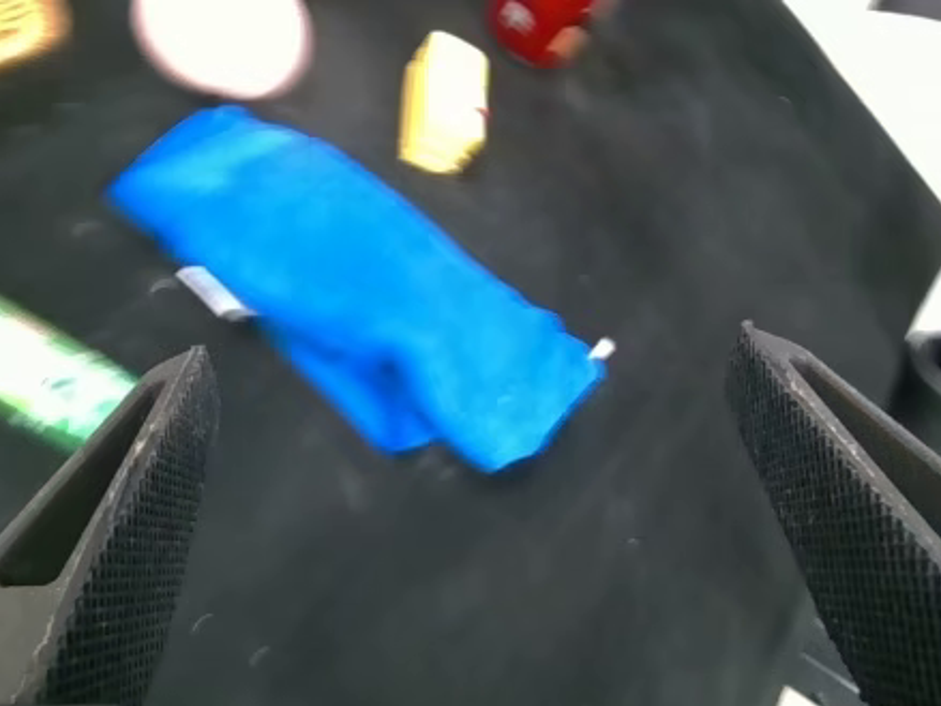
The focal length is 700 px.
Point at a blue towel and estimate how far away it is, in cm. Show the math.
Position in the image: (451, 365)
Endpoints: (157, 142), (545, 443)
Apparent span = sqrt((545 - 157)**2 + (443 - 142)**2) = 491 px
Real span ~ 20.0 cm
Depth = focal length * real span / apparent span = 700 * 20.0 / 491 = 28.5 cm
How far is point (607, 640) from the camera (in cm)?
32.0
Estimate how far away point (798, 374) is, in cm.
10.1
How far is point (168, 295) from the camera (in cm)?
28.4
